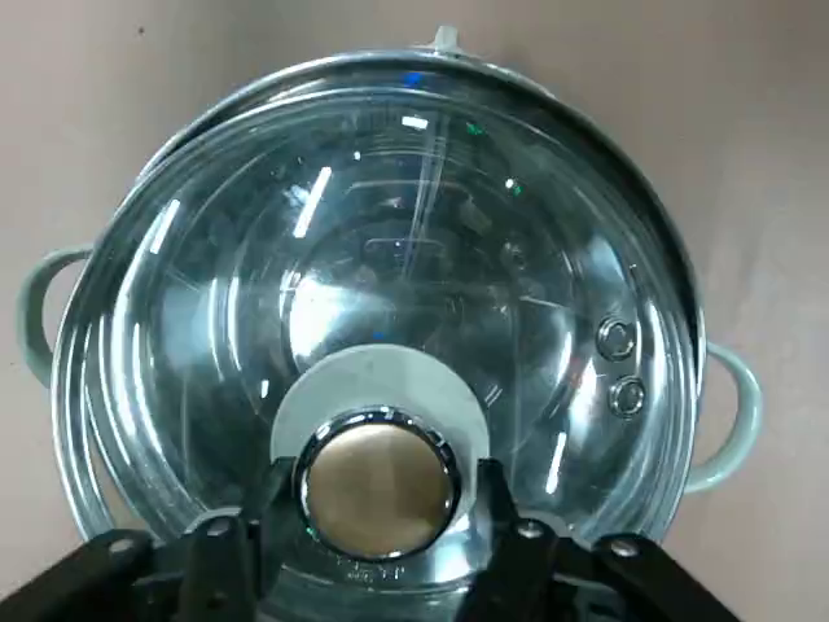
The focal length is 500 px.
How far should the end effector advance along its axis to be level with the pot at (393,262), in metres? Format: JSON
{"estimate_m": 0.067}

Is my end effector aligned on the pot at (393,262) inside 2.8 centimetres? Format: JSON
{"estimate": false}

